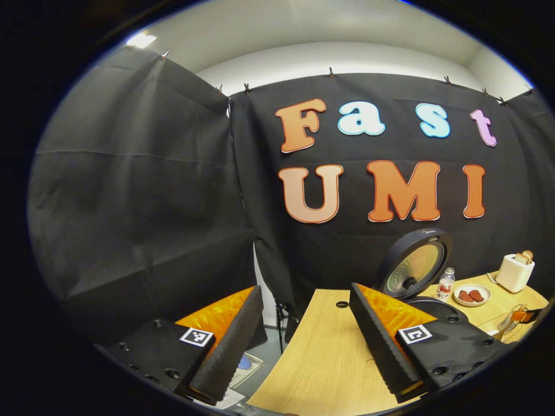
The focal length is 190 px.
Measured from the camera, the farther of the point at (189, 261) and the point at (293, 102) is the point at (293, 102).
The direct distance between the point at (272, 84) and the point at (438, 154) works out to 104.2 cm.
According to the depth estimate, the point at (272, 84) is 91.1 cm from the camera.
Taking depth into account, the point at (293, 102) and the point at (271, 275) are 116.3 cm apart.
